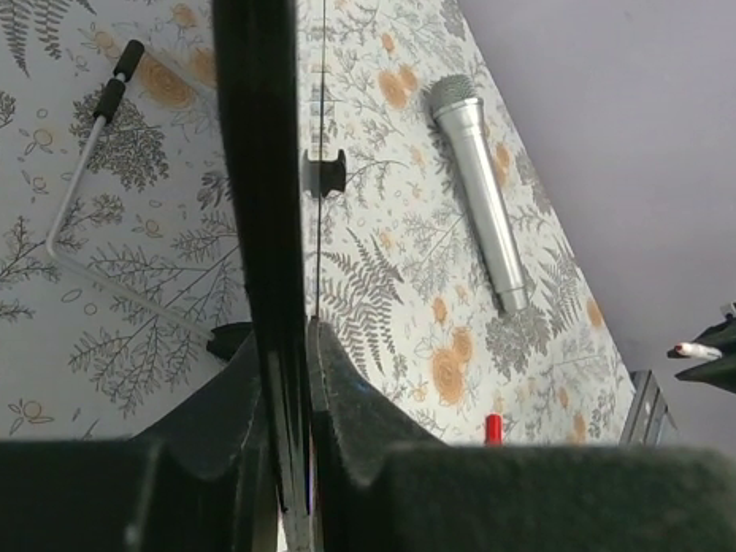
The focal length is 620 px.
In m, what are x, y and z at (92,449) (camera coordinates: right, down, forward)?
(-0.015, 0.010, 0.034)

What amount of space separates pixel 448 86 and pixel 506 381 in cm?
28.4

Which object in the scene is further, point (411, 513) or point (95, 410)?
point (95, 410)

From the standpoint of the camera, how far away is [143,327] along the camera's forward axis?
1.025 feet

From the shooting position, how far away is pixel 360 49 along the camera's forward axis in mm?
555

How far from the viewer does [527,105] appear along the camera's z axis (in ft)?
2.687

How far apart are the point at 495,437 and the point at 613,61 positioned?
48.0 centimetres

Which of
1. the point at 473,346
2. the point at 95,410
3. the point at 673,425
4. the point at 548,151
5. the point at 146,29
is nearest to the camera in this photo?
the point at 95,410

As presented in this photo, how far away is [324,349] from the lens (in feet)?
0.388

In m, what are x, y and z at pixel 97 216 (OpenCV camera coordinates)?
(-0.140, -0.031, 0.308)

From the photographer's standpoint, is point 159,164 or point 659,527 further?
point 159,164

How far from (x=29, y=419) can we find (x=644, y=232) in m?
0.752

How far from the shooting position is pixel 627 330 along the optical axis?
875 mm

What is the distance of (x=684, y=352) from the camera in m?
0.463

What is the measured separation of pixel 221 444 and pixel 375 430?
0.020 meters

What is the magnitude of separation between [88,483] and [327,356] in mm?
83

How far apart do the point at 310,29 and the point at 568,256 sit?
45.7 cm

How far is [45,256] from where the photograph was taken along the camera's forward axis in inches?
11.06

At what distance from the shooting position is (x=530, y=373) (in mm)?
634

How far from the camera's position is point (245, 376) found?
10.3 centimetres

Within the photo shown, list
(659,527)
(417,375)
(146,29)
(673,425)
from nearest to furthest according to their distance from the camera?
(659,527)
(146,29)
(417,375)
(673,425)

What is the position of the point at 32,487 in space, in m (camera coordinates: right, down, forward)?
(-0.017, 0.011, 0.031)

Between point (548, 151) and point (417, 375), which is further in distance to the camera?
point (548, 151)
